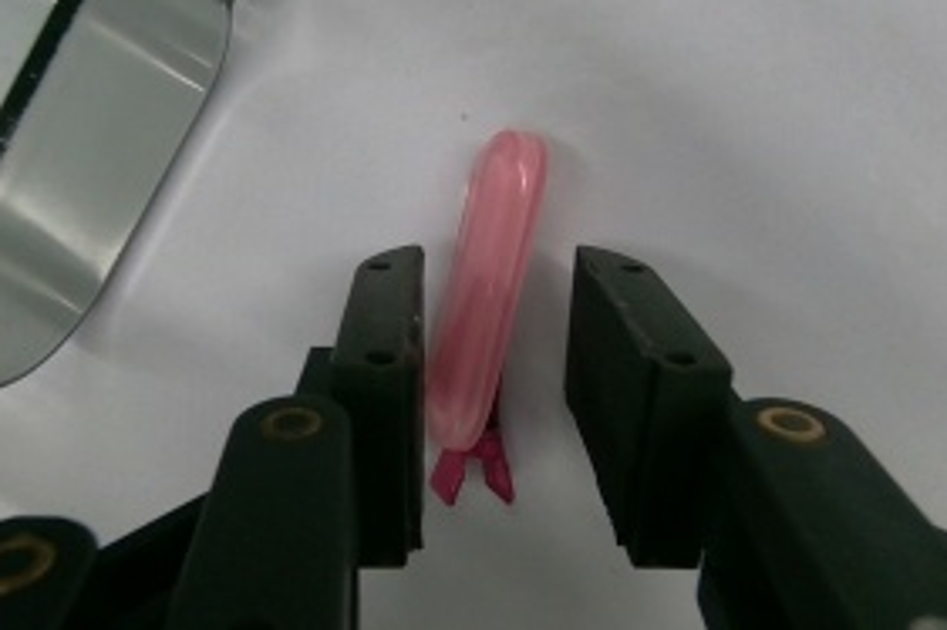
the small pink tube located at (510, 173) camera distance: 0.106 m.
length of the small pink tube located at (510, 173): 0.047 m.
